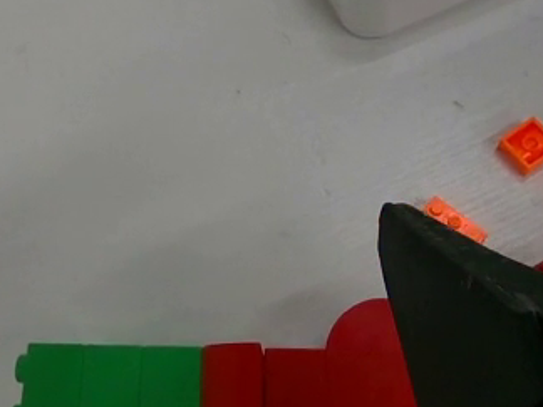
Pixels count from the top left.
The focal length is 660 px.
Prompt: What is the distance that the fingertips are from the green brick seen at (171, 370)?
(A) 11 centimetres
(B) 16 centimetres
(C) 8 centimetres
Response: C

